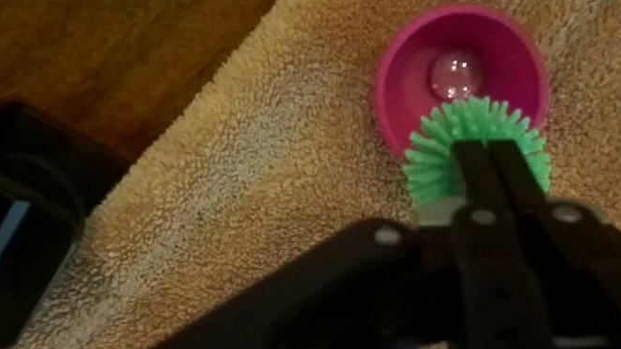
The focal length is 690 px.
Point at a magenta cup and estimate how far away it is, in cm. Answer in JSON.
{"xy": [462, 55], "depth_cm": 25.3}
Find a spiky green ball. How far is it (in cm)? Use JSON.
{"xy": [470, 118], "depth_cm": 17.8}
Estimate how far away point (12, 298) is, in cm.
20.7
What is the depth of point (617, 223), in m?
0.274
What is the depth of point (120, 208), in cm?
25.9
